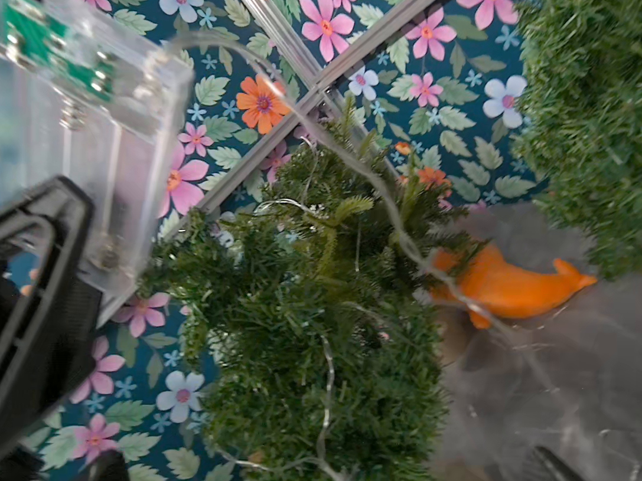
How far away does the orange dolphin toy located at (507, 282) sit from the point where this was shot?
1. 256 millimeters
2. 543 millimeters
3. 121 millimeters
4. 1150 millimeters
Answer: 2.
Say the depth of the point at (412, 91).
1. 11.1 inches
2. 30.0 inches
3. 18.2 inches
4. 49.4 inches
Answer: 2.
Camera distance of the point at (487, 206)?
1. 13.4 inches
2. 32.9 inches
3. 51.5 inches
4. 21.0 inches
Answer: 2.
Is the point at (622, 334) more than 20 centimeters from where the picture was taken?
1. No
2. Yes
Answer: 2.
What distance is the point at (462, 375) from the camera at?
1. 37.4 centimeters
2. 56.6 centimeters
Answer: 2.
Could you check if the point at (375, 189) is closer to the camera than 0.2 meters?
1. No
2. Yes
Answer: 1.
